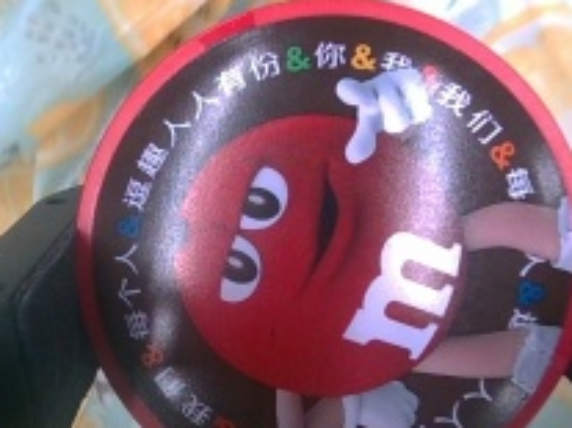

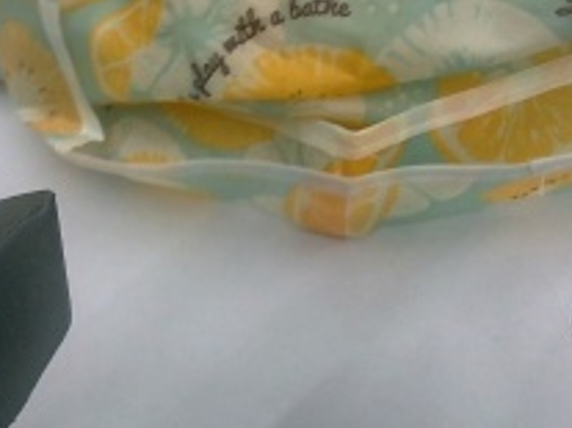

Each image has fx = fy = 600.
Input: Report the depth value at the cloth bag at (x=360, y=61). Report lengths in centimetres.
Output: Roughly 13.4 cm
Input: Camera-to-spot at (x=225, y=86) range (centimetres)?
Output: Roughly 13.9 cm
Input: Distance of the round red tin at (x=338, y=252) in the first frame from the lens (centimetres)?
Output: Roughly 8.1 cm
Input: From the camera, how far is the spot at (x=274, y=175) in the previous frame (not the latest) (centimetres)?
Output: Roughly 8.1 cm
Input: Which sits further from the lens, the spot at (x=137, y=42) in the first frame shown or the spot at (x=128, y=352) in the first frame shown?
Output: The spot at (x=137, y=42) in the first frame shown
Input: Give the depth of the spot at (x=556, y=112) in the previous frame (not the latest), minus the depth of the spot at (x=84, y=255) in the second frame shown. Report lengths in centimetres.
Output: -3.8 cm
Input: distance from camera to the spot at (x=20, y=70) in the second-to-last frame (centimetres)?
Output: Roughly 15.3 cm
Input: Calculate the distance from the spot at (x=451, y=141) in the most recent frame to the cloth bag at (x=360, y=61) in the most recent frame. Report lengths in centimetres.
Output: Roughly 3.3 cm
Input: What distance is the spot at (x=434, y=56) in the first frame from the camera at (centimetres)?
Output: Roughly 7.7 cm
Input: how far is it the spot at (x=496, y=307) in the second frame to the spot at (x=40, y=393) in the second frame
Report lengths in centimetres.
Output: Roughly 10.8 cm
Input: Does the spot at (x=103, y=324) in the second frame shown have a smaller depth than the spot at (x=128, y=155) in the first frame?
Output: Nope
